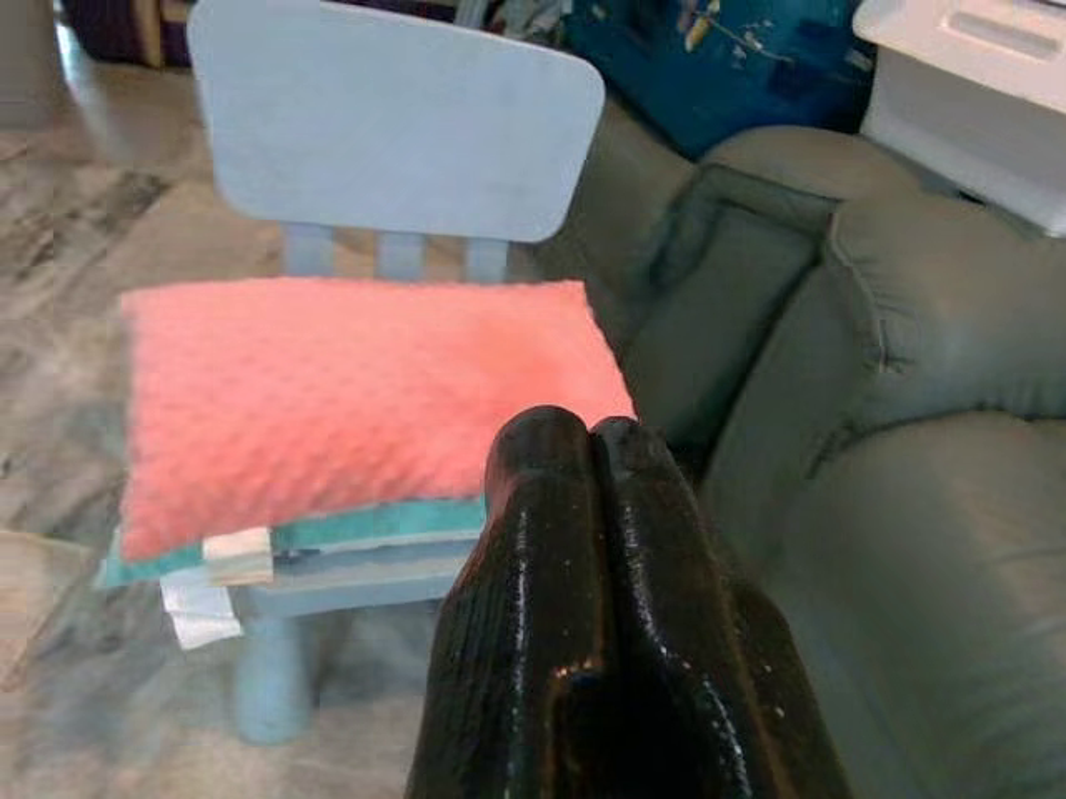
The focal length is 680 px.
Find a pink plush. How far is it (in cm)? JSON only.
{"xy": [293, 398], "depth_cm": 51.8}
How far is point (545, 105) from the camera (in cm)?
66.0
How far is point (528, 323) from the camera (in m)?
0.632
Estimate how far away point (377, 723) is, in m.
0.784
